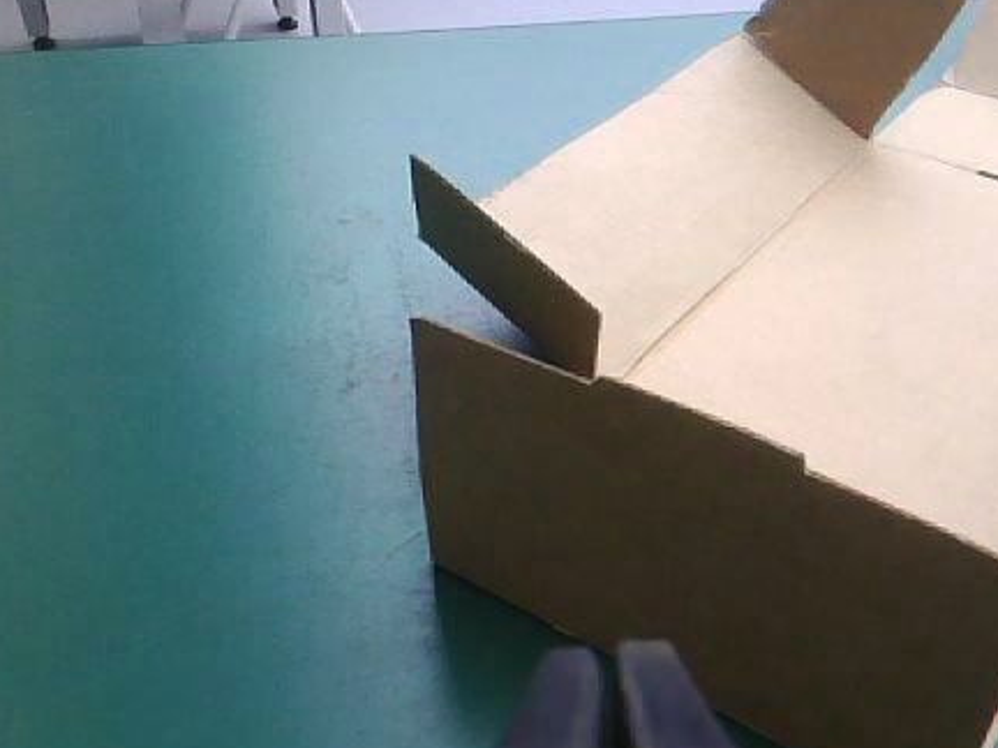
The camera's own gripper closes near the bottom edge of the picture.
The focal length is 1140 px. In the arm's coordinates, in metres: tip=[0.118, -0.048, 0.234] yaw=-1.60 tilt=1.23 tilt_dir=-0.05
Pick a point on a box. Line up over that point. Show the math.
Box: pixel (874, 393)
Spot straight below the gripper: below the picture
Gap right in the picture ≈ 0.123 m
Gap up in the picture ≈ 0.284 m
Picture right, in the arm's axes = (cos(yaw), sin(yaw)) = (cos(-1.60), sin(-1.60)) = (-0.029, -1.000)
Picture up, in the arm's axes = (-sin(yaw), cos(yaw)) = (1.000, -0.029)
Move = gap right × picture right + gap up × picture up = 0.123 × (-0.029, -1.000) + 0.284 × (1.000, -0.029) = (0.280, -0.131) m
Goal = tip + move = (0.118, -0.048) + (0.280, -0.131) = (0.398, -0.179) m
Distance to move = √(0.280² + (-0.131)²) = 0.309 m
Lined up before moving (within 0.02 m)? 0.309 ≥ 0.02, so no
